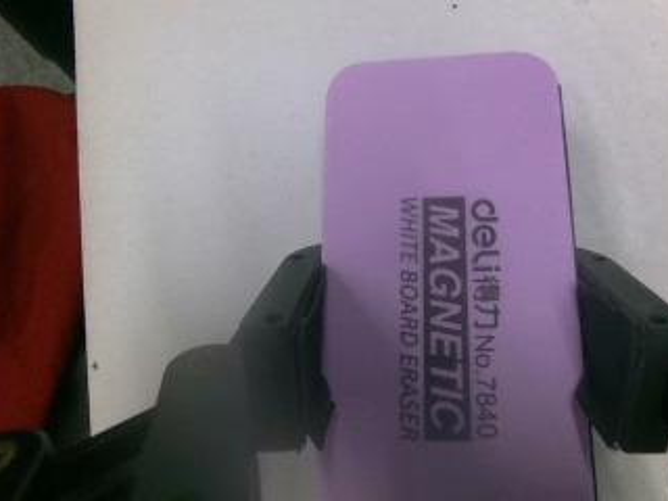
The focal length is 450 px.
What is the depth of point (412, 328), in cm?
9.1
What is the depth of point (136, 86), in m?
0.138
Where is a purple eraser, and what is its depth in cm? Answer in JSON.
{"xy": [454, 345], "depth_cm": 9.0}
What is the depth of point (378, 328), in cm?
9.3
